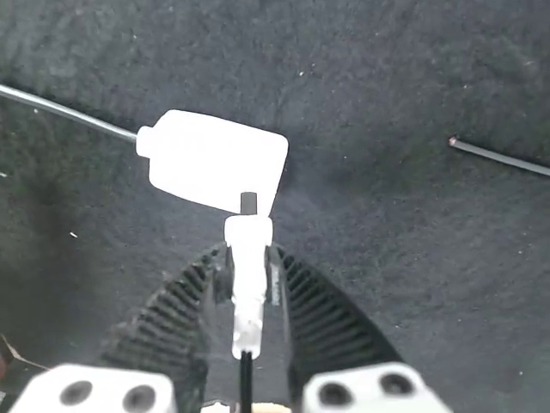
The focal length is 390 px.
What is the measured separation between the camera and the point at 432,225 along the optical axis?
6.74 inches

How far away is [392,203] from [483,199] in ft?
0.12

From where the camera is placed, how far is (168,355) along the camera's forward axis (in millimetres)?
84

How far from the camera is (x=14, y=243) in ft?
0.64

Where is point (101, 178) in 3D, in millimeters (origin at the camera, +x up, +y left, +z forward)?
(10, 73, 169)

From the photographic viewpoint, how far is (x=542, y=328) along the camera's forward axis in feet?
0.67

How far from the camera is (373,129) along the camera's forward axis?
148 millimetres

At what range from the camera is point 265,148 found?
0.452 ft

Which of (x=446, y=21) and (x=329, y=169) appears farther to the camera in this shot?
(x=329, y=169)

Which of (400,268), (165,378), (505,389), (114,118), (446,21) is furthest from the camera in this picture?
(505,389)

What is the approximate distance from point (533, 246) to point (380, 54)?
4.49 inches

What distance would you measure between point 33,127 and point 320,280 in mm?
130

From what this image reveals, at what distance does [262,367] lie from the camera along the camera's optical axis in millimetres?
239

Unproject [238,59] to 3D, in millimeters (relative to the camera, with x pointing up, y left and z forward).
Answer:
(49, 11, 137)

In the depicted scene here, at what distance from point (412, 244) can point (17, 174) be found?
0.585ft

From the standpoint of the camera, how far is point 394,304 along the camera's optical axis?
0.657 feet

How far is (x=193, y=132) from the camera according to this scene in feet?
0.46

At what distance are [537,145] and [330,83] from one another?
0.271ft

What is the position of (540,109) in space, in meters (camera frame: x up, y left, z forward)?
(0.033, -0.097, 0.140)

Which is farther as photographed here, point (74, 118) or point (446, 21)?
point (74, 118)

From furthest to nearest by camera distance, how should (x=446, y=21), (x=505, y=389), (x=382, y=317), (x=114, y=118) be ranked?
(x=505, y=389), (x=382, y=317), (x=114, y=118), (x=446, y=21)

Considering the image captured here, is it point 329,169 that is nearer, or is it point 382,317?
point 329,169
